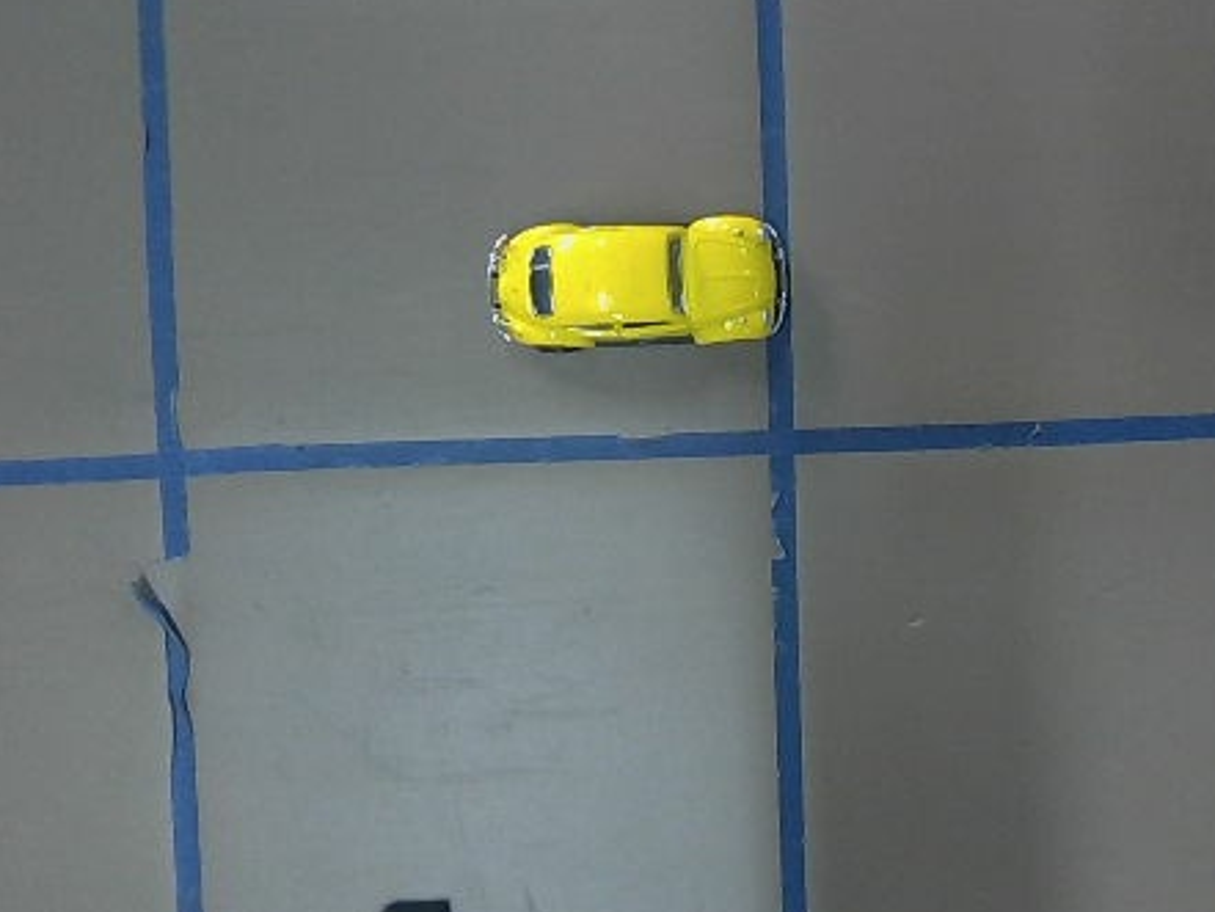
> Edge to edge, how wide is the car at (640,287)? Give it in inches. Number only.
1.7
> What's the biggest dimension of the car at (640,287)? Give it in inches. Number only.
4.5
